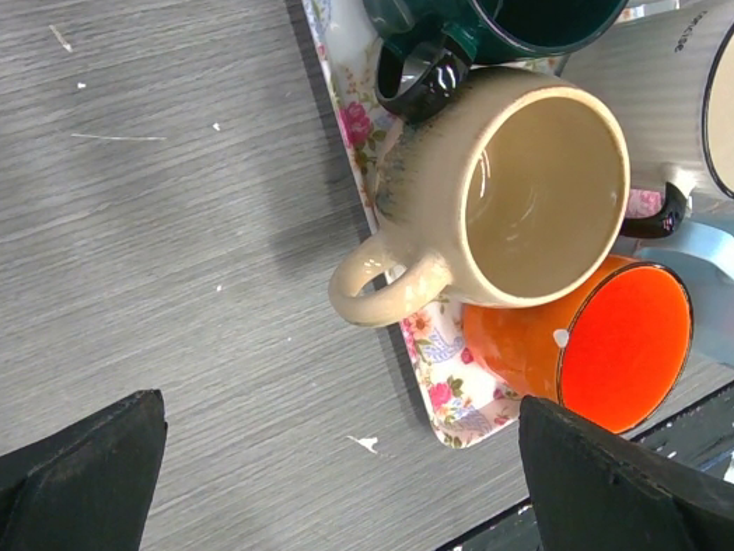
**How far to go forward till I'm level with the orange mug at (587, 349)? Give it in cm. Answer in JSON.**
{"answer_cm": 8.9}

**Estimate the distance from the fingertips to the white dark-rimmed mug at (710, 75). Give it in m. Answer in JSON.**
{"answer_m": 0.214}

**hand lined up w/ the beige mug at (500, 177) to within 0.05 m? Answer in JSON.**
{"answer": false}

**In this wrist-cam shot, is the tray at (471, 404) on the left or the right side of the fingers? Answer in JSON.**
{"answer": "right"}

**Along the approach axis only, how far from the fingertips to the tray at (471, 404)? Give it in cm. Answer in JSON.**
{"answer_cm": 12.2}

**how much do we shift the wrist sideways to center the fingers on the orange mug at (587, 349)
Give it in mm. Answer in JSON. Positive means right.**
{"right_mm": 111}

